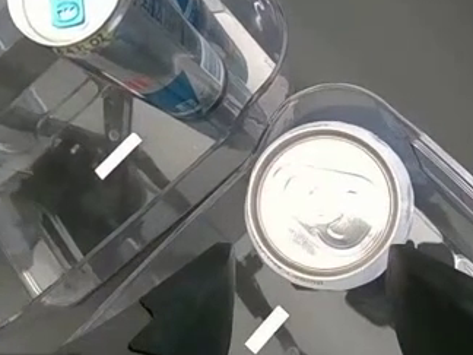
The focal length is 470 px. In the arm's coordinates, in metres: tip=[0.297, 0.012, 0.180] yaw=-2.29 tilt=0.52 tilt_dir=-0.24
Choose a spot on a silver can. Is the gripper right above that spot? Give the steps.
Silver can: at (326, 205)
Going straight down, the gripper lands at: (341, 246)
Gap right in the picture: about -0.005 m
Gap up in the picture: about 0.014 m
Picture right, in the arm's axes = (cos(yaw), sin(yaw)) = (cos(-2.29), sin(-2.29)) = (-0.659, -0.752)
Picture up, in the arm's axes = (-sin(yaw), cos(yaw)) = (0.752, -0.659)
Move = gap right * picture right + gap up * picture up = -0.005 * (-0.659, -0.752) + 0.014 * (0.752, -0.659) = (0.014, -0.005) m
Goal = tip + move = (0.297, 0.012) + (0.014, -0.005) = (0.311, 0.007) m
Distance to move = sqrt(0.014^2 + (-0.005)^2) = 0.015 m
Lined up (within 0.02 m)? 0.015 < 0.02, so yes
